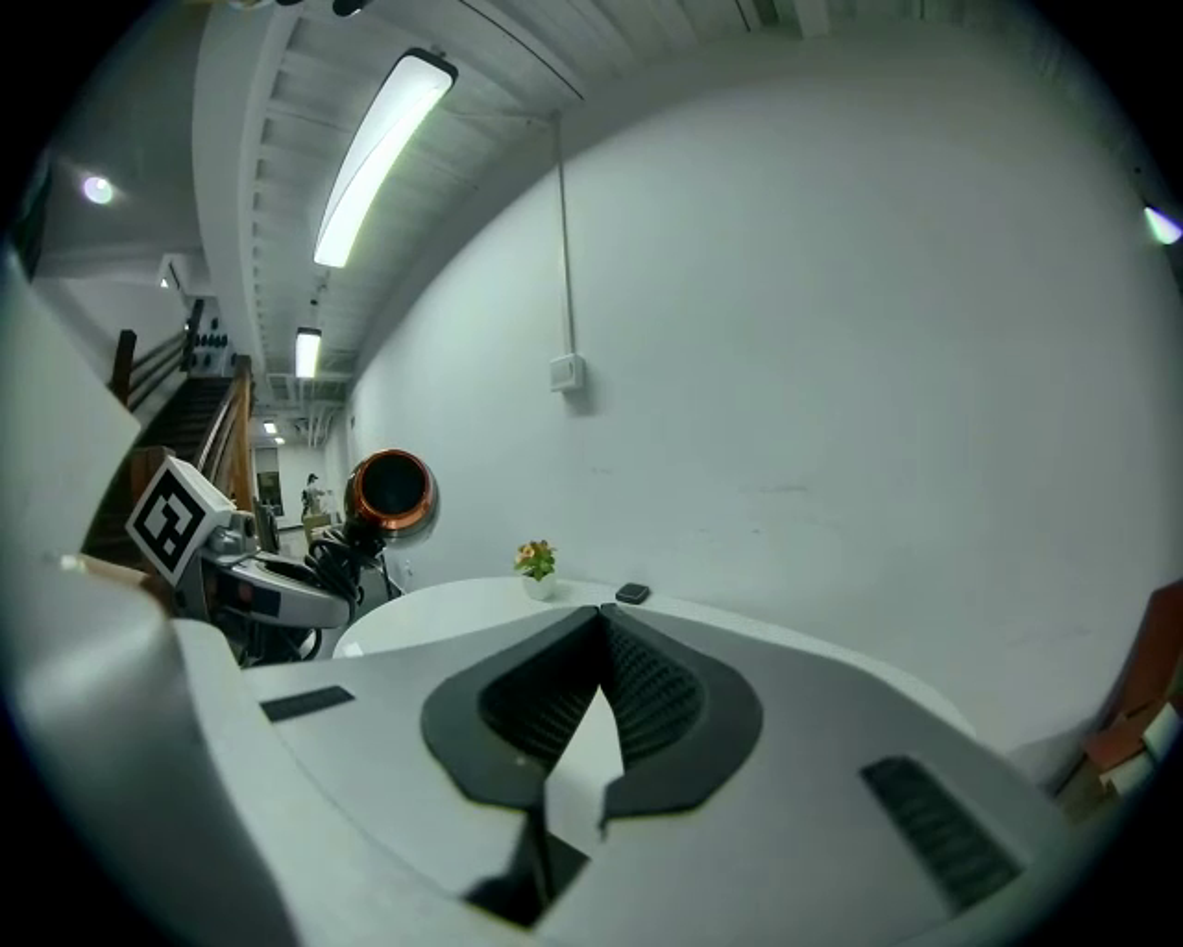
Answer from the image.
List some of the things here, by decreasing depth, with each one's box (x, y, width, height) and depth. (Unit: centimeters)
- white wall switch box: [549, 353, 35, 39], 69.3 cm
- small potted plant: [514, 540, 42, 61], 66.6 cm
- small black box: [616, 583, 35, 22], 63.6 cm

